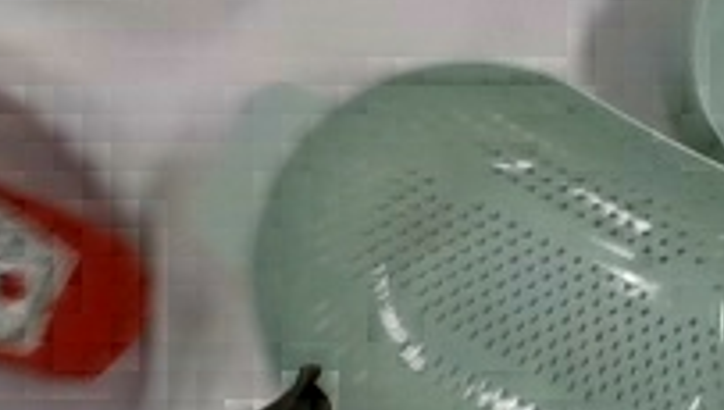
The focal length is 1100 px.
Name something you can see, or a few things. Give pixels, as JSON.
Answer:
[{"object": "strainer", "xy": [568, 319]}]

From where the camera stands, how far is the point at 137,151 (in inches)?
18.74

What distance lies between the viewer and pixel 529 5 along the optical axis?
1.554ft

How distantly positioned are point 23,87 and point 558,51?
231 mm

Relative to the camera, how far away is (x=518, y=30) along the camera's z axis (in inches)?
18.65

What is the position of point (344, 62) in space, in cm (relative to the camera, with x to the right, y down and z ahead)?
(-0.8, -6.2, 47.6)

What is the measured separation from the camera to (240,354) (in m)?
0.475

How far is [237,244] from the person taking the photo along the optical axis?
476 millimetres

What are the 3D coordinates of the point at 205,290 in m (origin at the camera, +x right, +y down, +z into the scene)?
(-0.068, 0.037, 0.475)

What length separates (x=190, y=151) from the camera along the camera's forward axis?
477mm

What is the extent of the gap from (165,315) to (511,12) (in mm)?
198

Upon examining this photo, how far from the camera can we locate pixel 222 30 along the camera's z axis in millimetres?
478

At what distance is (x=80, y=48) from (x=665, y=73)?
253 millimetres

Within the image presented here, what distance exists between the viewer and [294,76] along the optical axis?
47.7 centimetres
